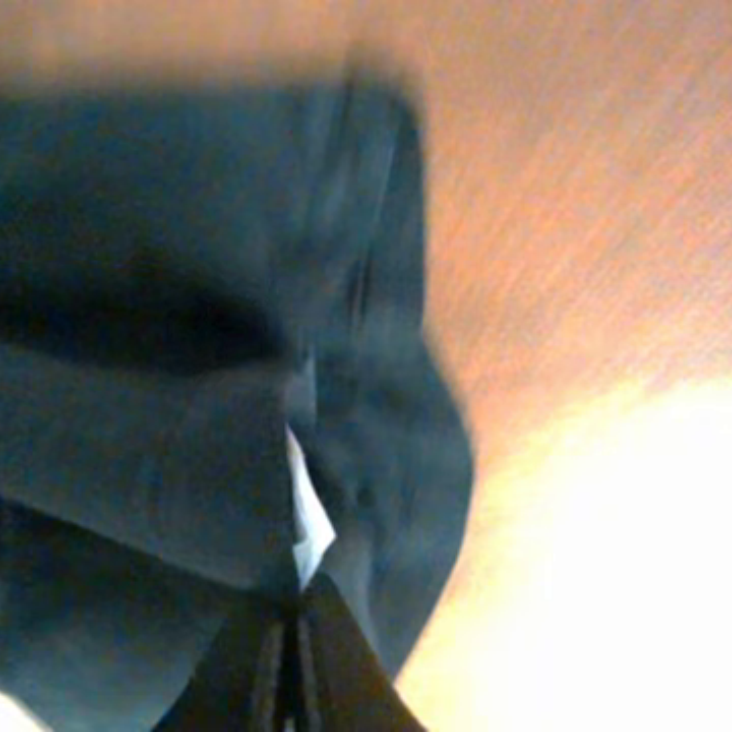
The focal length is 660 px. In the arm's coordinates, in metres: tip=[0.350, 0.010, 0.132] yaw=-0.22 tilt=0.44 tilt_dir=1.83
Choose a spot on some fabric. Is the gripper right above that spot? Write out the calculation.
Fabric: at (11, 308)
Spot straight below the gripper: (375, 448)
Offset right in the picture ≈ -0.150 m
Offset up in the picture ≈ 0.051 m
Picture right, in the arm's axes = (cos(yaw), sin(yaw)) = (cos(-0.22), sin(-0.22)) = (0.976, -0.218)
Picture up, in the arm's axes = (-sin(yaw), cos(yaw)) = (0.218, 0.976)
Move = offset right × picture right + offset up × picture up = -0.150 × (0.976, -0.218) + 0.051 × (0.218, 0.976) = (-0.135, 0.082) m
New position = tip + move = (0.350, 0.010) + (-0.135, 0.082) = (0.215, 0.092) m
Length of the move = √((-0.135)² + 0.082²) = 0.158 m
Lined up (within 0.02 m)? 0.158 ≥ 0.02, so no
